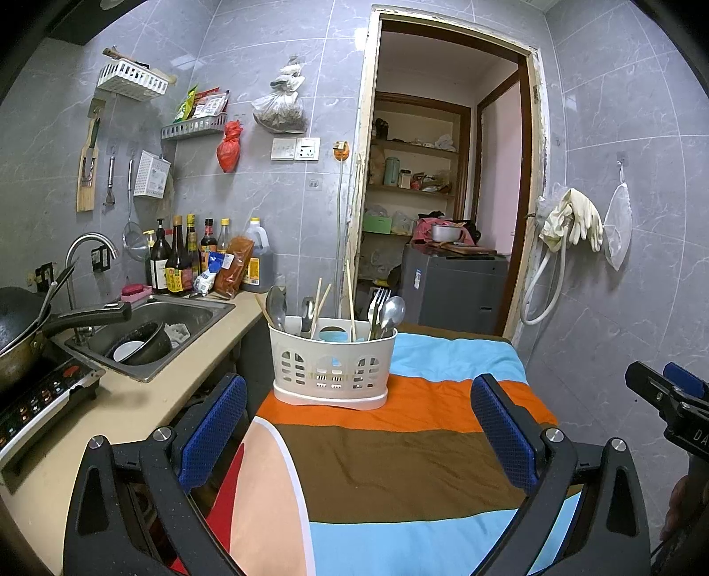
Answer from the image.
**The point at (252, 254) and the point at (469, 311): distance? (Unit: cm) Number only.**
113.2

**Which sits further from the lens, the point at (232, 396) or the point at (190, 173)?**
point at (190, 173)

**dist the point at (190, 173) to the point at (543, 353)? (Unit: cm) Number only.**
163.5

